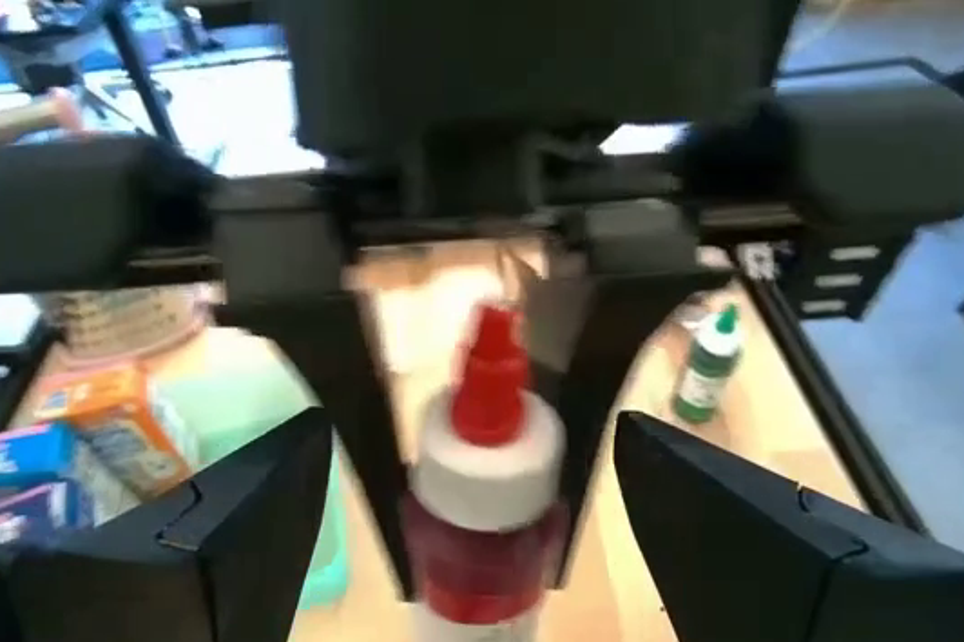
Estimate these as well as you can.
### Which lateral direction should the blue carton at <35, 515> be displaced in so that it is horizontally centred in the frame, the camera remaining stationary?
right

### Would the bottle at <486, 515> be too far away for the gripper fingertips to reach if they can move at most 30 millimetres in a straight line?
No

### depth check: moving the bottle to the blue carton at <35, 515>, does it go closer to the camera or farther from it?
farther

